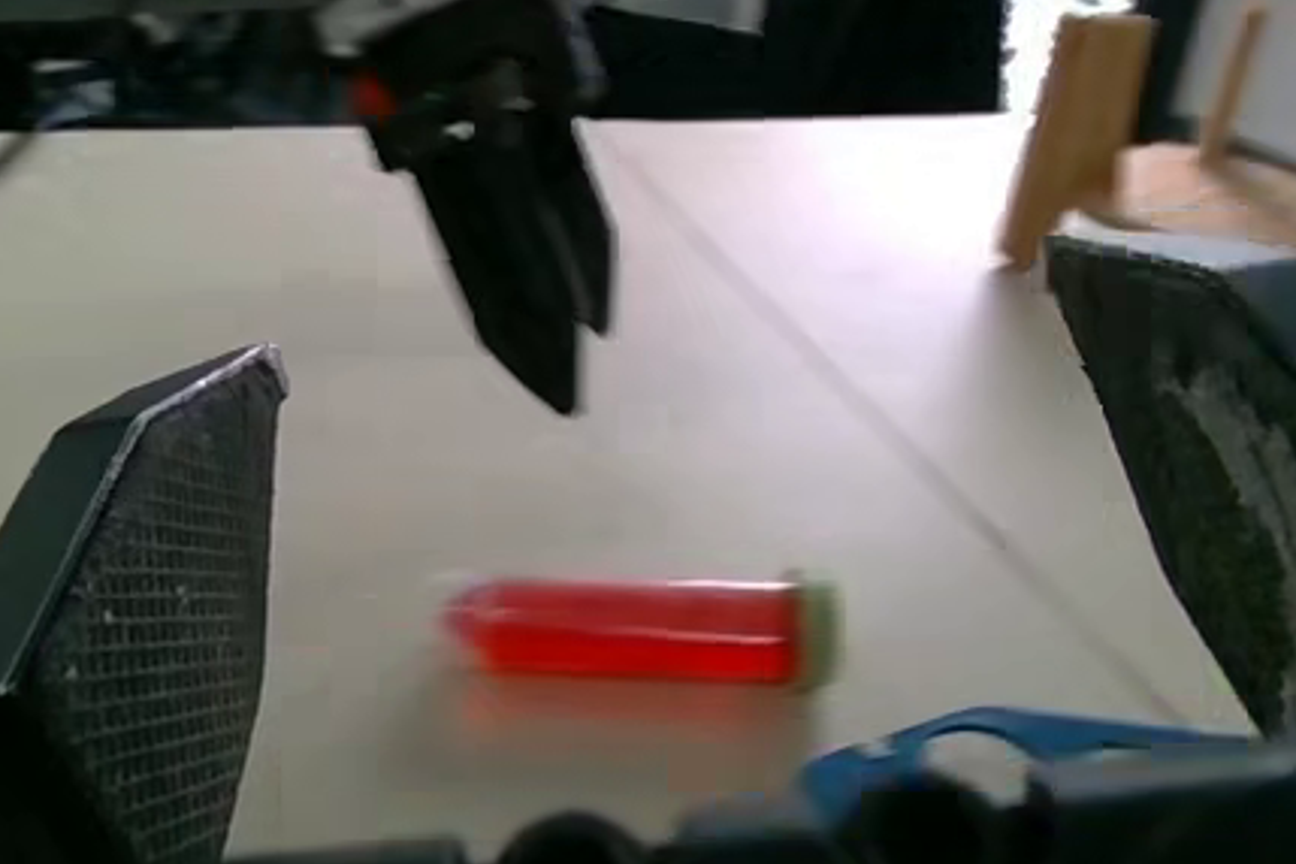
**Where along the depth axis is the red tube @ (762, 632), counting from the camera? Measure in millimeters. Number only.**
318

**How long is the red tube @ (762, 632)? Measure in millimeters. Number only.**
103

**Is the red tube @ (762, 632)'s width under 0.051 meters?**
Yes.

